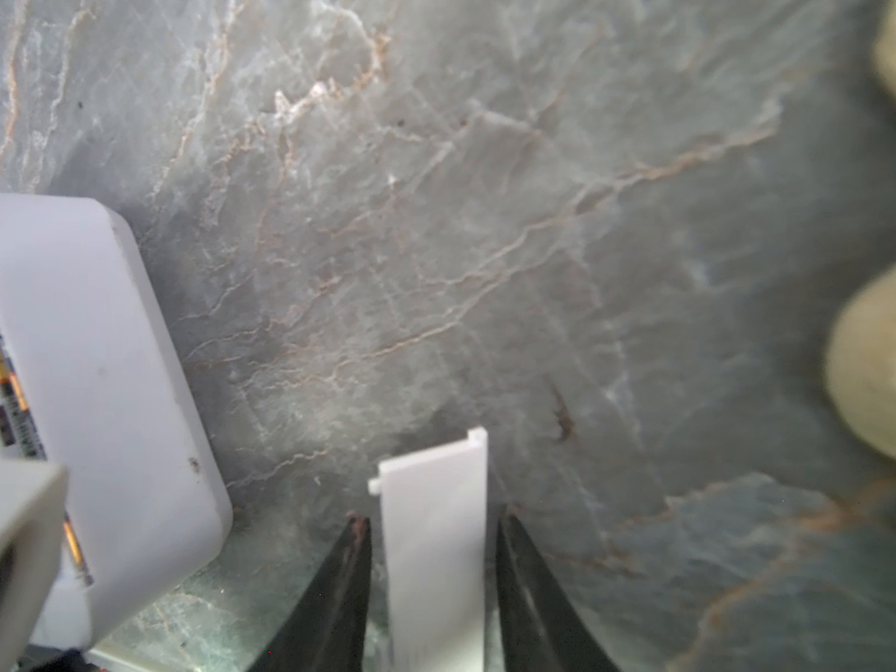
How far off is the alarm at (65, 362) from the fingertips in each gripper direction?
111 mm left, 28 mm up, 33 mm forward

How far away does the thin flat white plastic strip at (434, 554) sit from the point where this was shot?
about 91 mm

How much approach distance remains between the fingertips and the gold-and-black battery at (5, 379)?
about 24 mm

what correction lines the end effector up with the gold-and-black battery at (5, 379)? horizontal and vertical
119 mm left, 29 mm up

